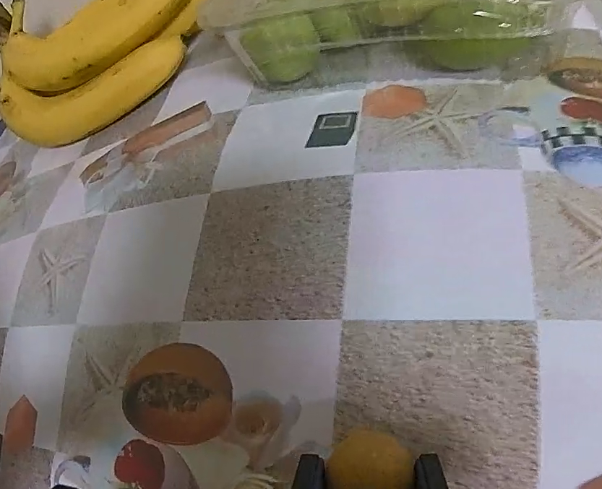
The range from the camera to the point at (376, 387) is 13.7 centimeters.
The actual distance between the point at (242, 377) and the point at (473, 168) is close to 12.0 centimeters.
Measured from the camera, the closer of the point at (473, 168) and the point at (329, 440) is the point at (329, 440).
